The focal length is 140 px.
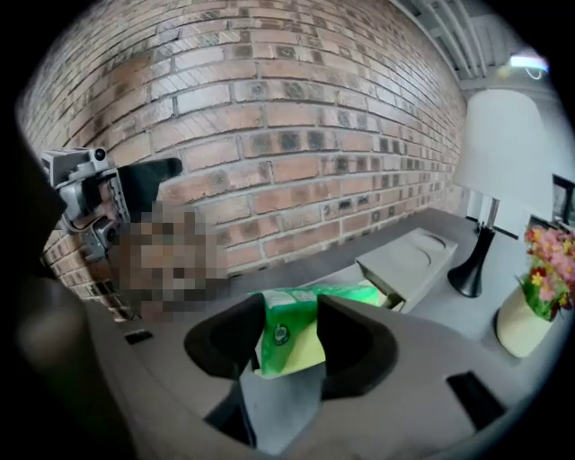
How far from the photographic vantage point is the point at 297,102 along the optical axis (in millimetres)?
244

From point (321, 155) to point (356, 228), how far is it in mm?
258

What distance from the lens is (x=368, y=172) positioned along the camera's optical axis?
367 millimetres

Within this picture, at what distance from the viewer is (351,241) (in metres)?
0.421

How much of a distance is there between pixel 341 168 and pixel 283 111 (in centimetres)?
20.3

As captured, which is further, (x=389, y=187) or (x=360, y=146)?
(x=389, y=187)

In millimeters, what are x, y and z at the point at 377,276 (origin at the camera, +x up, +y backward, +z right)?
(-78, -190, 144)

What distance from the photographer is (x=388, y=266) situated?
0.200 meters

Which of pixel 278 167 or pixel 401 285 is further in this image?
pixel 278 167

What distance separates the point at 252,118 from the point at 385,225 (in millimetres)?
564

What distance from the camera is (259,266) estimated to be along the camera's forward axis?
13.88 inches

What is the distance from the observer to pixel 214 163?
0.785 feet

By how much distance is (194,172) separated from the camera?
233 millimetres

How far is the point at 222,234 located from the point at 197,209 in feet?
0.256

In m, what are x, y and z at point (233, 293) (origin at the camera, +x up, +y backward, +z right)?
(-0.153, -0.286, -0.131)

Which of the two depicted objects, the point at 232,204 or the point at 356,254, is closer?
the point at 232,204

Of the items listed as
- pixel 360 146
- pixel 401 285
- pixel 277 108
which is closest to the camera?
pixel 401 285

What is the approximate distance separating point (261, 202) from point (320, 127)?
0.765ft

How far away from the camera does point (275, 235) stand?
33.9cm

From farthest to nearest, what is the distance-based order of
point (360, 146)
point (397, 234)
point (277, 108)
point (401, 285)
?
1. point (397, 234)
2. point (360, 146)
3. point (277, 108)
4. point (401, 285)

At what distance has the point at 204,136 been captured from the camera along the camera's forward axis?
0.214 m

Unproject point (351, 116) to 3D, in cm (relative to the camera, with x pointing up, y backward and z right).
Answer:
(30.9, -29.0, 17.2)

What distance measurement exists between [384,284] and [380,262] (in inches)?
1.85
